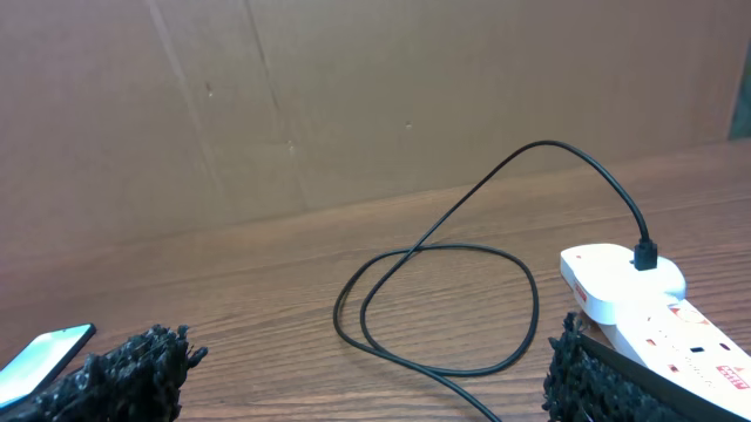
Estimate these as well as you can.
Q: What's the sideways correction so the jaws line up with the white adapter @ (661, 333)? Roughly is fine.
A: right: 21 cm
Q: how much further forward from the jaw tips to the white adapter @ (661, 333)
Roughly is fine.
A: about 14 cm
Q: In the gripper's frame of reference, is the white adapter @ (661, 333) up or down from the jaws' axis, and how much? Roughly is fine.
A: down: 12 cm
